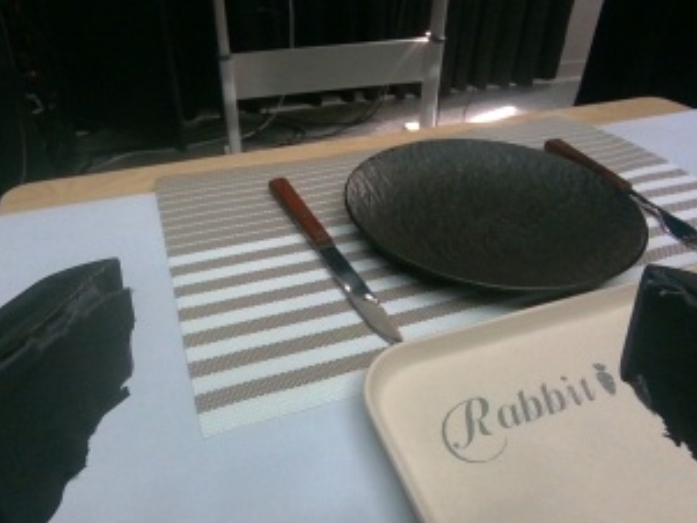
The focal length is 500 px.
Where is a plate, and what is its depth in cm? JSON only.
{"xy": [482, 211], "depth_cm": 37.7}
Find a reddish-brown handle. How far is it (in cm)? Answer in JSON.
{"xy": [283, 190], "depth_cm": 40.1}
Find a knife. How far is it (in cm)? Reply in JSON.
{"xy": [364, 301], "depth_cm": 30.4}
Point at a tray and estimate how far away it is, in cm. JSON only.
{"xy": [531, 452], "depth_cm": 22.2}
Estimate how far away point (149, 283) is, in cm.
32.1
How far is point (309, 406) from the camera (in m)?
0.246
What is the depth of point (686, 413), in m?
0.076
